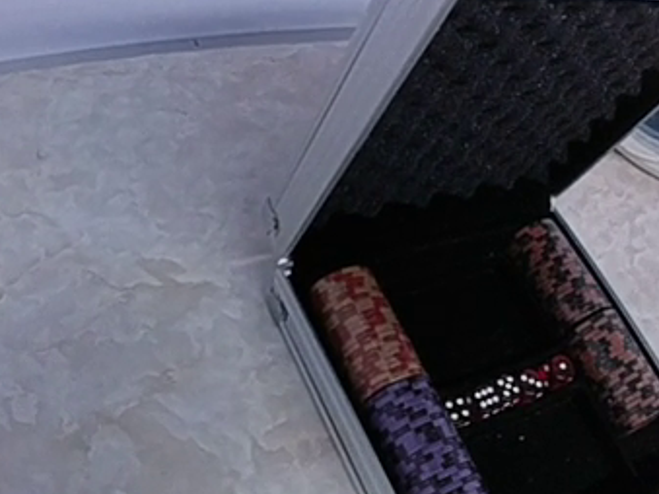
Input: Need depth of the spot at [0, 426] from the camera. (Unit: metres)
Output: 0.302 metres
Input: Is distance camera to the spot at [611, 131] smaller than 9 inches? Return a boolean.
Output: false
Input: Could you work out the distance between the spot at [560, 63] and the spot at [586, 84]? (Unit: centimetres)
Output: 4.1 centimetres
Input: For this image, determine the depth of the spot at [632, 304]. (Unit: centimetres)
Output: 46.0 centimetres
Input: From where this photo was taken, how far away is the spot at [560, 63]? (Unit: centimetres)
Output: 29.8 centimetres
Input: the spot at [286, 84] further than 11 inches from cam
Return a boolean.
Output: true
